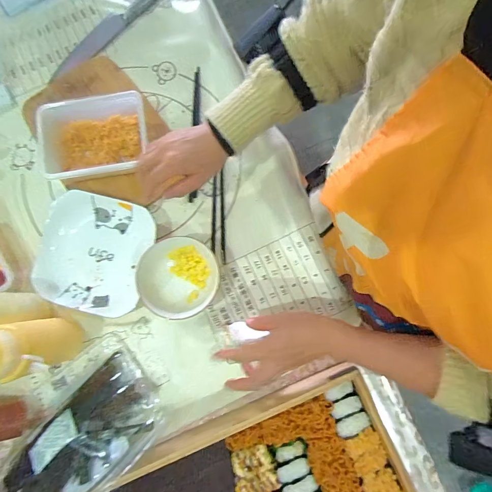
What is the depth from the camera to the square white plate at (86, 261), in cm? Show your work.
Edge pixels: (110, 197), (78, 310)
Actual size parallel to the image plane ≈ 18.4 cm
Size in the image = √((110 − 78)² + (310 − 197)²) = 117 px
Focal length ≈ 320 px
Depth = focal length × actual size ÷ size in the image = 320 × 18.4 ÷ 117 = 50.3 cm
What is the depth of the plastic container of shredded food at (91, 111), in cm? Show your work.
Edge pixels: (36, 135), (146, 135)
Actual size parallel to the image plane ≈ 17.7 cm
Size in the image = 146 − 36 = 110 px
Depth = focal length × actual size ÷ size in the image = 320 × 17.7 ÷ 110 = 51.5 cm
